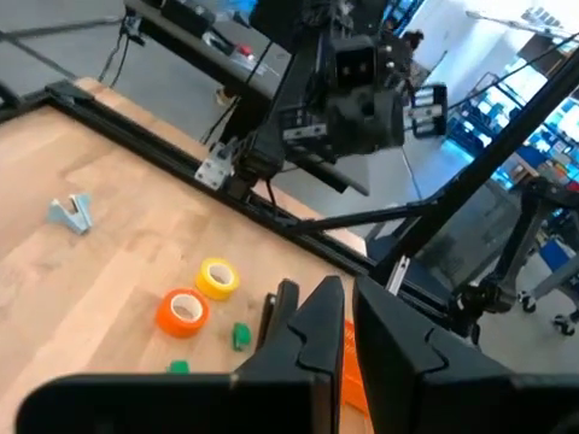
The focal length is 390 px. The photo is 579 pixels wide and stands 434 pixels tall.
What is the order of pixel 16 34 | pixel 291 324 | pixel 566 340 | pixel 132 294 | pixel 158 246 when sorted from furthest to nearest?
pixel 566 340, pixel 16 34, pixel 158 246, pixel 132 294, pixel 291 324

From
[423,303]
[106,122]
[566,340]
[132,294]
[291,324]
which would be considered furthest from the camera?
[566,340]

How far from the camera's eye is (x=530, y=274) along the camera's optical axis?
149.52 inches

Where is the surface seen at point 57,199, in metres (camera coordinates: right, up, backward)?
(-0.327, 0.025, -0.566)

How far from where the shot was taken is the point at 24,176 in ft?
1.862

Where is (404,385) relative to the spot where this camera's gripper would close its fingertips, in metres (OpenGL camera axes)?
(0.004, -0.008, 0.045)

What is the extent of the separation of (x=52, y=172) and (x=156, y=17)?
0.567m

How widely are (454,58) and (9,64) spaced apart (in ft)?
16.116

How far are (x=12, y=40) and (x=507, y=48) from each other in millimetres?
5196

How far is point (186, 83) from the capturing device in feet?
10.862

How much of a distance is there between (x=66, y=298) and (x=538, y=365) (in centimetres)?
349.7

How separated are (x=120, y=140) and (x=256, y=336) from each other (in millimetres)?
449

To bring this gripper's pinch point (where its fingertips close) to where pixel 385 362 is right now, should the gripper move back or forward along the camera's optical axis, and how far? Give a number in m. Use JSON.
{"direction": "back", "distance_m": 0.034}

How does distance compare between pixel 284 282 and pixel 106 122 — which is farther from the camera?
pixel 106 122

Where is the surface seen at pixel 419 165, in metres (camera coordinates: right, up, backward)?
(1.521, 0.600, -4.508)

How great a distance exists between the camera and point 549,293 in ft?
12.318

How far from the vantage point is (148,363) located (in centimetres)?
45.9

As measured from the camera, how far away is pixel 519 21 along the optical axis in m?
4.715

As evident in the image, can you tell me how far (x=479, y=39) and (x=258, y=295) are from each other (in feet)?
18.172

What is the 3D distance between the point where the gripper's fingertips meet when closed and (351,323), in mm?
531

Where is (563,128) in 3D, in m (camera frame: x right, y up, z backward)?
(3.545, 1.147, -4.841)

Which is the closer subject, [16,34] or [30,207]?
[30,207]

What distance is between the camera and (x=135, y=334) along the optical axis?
1.564ft

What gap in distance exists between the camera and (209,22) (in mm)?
1022

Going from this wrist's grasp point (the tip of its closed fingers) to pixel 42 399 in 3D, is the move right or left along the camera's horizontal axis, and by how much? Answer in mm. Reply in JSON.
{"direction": "left", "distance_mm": 39}

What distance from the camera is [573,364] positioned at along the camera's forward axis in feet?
10.752

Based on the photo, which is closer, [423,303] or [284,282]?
[284,282]
